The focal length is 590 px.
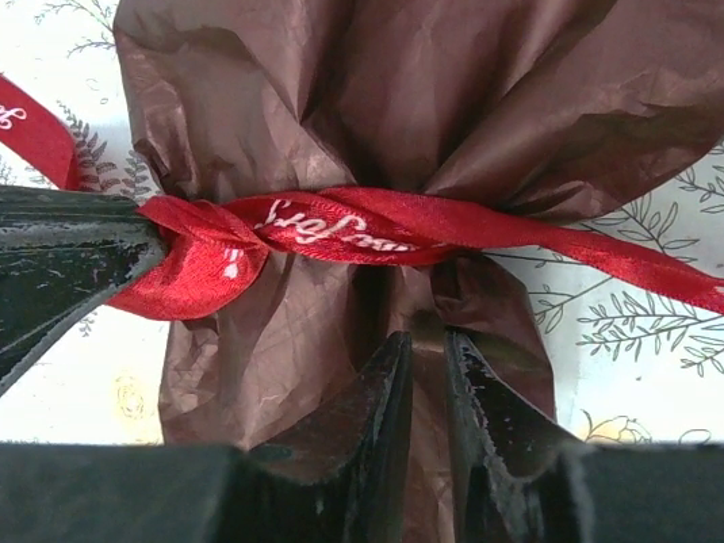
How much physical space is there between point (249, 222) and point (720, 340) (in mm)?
122

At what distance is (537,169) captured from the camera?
0.129 metres

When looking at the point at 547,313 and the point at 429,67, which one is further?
the point at 547,313

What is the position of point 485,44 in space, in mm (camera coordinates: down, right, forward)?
(-51, 28, 128)

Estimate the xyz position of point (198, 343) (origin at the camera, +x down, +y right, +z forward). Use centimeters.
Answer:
(2.1, -4.8, 17.9)

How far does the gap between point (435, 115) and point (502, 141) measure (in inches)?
0.73

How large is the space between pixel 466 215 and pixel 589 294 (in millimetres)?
51

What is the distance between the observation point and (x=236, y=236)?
0.470 feet

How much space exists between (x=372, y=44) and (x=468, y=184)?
3.8 cm

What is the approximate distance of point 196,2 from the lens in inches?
5.29

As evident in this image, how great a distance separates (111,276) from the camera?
155 millimetres

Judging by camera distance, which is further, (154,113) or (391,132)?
(154,113)

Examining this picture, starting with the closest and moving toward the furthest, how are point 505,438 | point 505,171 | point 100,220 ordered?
point 505,438
point 505,171
point 100,220

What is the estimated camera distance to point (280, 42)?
12.3cm

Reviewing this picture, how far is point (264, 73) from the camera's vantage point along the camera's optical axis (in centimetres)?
12.9

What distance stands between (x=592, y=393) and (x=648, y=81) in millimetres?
86

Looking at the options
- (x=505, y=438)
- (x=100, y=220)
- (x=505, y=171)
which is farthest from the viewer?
(x=100, y=220)

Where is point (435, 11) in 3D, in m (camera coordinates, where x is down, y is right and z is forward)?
(-0.057, 0.016, 0.127)

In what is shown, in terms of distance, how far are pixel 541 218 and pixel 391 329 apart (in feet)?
0.153

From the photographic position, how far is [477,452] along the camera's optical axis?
0.073 meters

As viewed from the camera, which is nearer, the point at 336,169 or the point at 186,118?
the point at 336,169

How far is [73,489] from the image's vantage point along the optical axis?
0.034m

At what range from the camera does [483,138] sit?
0.126 metres
